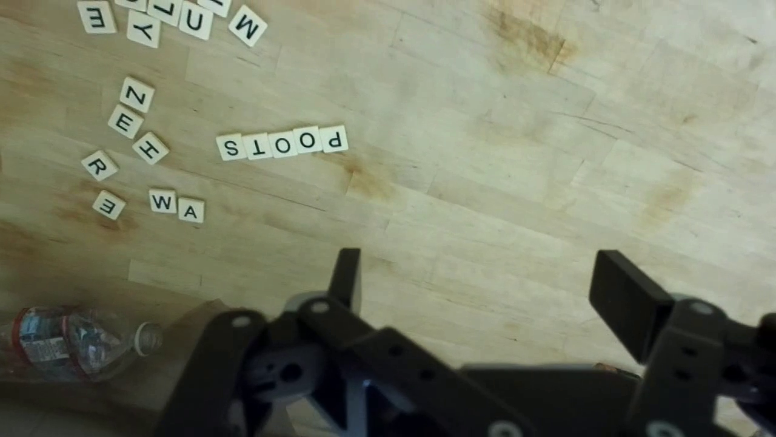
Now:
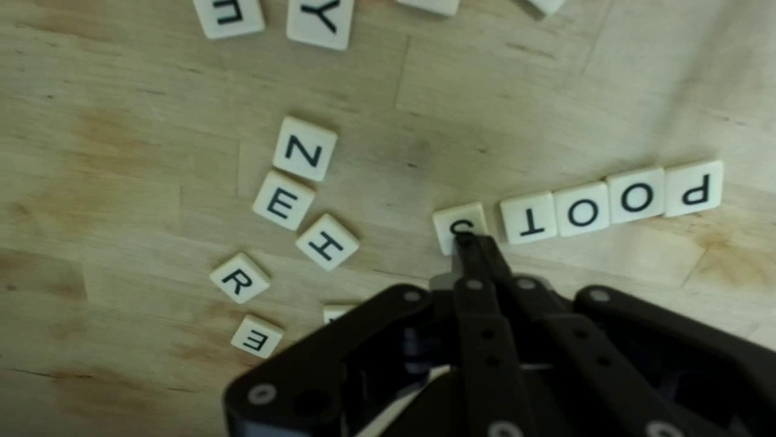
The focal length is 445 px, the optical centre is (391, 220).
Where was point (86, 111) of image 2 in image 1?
[16, 59]
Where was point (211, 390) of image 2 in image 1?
[78, 242]
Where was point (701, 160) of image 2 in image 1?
[334, 124]
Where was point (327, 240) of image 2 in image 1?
[150, 146]
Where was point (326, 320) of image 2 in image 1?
[151, 198]
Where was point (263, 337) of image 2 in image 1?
[112, 204]
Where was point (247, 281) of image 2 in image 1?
[103, 167]
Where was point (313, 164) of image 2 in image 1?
[141, 102]
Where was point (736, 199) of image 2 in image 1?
[357, 147]
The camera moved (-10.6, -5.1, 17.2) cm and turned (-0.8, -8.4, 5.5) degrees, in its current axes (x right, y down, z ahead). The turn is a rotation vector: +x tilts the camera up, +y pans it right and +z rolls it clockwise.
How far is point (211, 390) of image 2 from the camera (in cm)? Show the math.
Match in image 1: (78, 242)
Lens distortion: small
Corrected for the turn = (78, 242) rotated by (0.8, 8.4, -5.5) degrees = (170, 259)
Parallax in y = 259 − 390 = -131 px
Pixels from centre = 259 − 220 = 39 px
Depth = (focal length × move down − pixels from centre × move ahead) ÷ parallax = (445 × (-5.1) − 39 × 17.2) ÷ (-131) = (-2269.5 − 670.8) ÷ (-131) = -2940.3 ÷ (-131) = 22.4 cm
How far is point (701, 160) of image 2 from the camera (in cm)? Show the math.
Match in image 1: (334, 124)
Lens distortion: small
Corrected for the turn = (334, 124) rotated by (0.8, 8.4, -5.5) degrees = (390, 121)
Parallax in x = 390 − 701 = -311 px
Pixels from centre = 390 − 391 = -1 px
Depth = (focal length × move right − pixels from centre × move ahead) ÷ parallax = (445 × (-10.6) − (-1) × 17.2) ÷ (-311) = (-4717 − (-17.2)) ÷ (-311) = -4699.8 ÷ (-311) = 15.1 cm
